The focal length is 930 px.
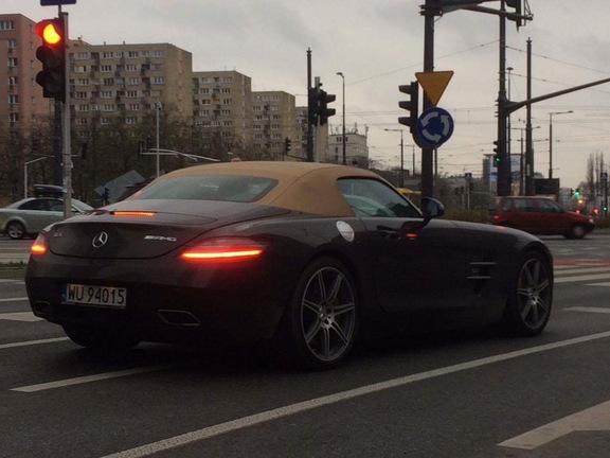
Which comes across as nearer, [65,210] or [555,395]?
[555,395]

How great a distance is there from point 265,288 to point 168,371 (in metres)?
0.92

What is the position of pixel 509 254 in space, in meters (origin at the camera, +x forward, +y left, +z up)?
(7.39, -1.63, -0.21)

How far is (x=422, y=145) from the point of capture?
15.9 meters

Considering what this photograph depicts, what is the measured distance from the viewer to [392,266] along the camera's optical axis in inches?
247

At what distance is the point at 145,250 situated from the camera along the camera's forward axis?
209 inches

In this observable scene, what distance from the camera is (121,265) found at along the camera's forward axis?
534 centimetres

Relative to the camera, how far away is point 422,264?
6.54 metres

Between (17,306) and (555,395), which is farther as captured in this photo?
(17,306)

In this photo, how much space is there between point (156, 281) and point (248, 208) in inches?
31.5

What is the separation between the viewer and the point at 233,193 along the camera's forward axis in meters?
6.00

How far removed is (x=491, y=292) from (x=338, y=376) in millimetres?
2042

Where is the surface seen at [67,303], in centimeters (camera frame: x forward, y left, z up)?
(556, 143, -45)

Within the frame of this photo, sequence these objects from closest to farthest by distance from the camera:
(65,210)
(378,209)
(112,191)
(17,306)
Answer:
(378,209) < (17,306) < (65,210) < (112,191)

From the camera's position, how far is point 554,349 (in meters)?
6.94

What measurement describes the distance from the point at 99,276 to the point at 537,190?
2829 inches

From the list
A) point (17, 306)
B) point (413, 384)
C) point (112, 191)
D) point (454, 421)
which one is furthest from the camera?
point (112, 191)

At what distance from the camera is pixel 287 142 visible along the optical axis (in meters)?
50.0

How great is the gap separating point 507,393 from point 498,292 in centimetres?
213

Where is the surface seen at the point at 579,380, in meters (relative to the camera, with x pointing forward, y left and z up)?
(5.70, -1.69, -0.93)

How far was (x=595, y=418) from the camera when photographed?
465cm

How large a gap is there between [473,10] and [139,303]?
1576 centimetres
